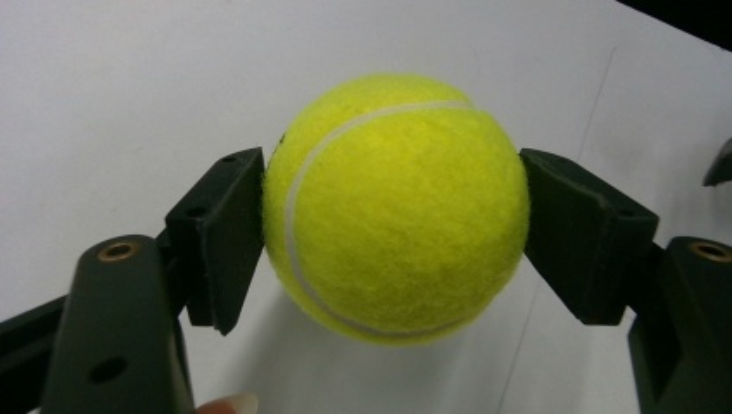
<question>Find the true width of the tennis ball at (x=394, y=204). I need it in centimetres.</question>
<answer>about 6.4 cm</answer>
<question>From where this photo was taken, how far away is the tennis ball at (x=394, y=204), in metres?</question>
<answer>about 0.077 m</answer>
